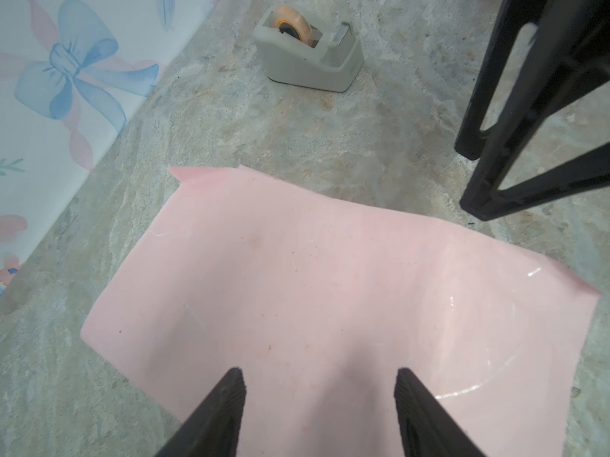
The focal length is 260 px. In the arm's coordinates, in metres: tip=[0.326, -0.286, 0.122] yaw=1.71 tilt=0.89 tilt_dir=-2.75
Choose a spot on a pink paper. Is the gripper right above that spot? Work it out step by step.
Pink paper: pixel (318, 285)
Going straight down, the gripper lands at: (349, 370)
Gap right in the picture: about -0.016 m
Gap up in the picture: about 0.045 m
Picture right, in the arm's axes = (cos(yaw), sin(yaw)) = (cos(1.71), sin(1.71)) = (-0.139, 0.990)
Picture up, in the arm's axes = (-sin(yaw), cos(yaw)) = (-0.990, -0.139)
Move = gap right * picture right + gap up * picture up = -0.016 * (-0.139, 0.990) + 0.045 * (-0.990, -0.139) = (-0.042, -0.022) m
New position = tip + move = (0.326, -0.286) + (-0.042, -0.022) = (0.284, -0.308) m
Length of the move = sqrt((-0.042)^2 + (-0.022)^2) = 0.047 m
Lined up (within 0.02 m)? 0.047 >= 0.02, so no
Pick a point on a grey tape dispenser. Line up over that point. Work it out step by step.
Grey tape dispenser: pixel (310, 51)
Going straight down, the gripper lands at: (349, 370)
Gap right in the picture: about -0.030 m
Gap up in the picture: about 0.283 m
Picture right, in the arm's axes = (cos(yaw), sin(yaw)) = (cos(1.71), sin(1.71)) = (-0.139, 0.990)
Picture up, in the arm's axes = (-sin(yaw), cos(yaw)) = (-0.990, -0.139)
Move = gap right * picture right + gap up * picture up = -0.030 * (-0.139, 0.990) + 0.283 * (-0.990, -0.139) = (-0.276, -0.069) m
New position = tip + move = (0.326, -0.286) + (-0.276, -0.069) = (0.050, -0.355) m
Length of the move = sqrt((-0.276)^2 + (-0.069)^2) = 0.284 m
Lined up before the move (within 0.02 m)? 0.284 >= 0.02, so no
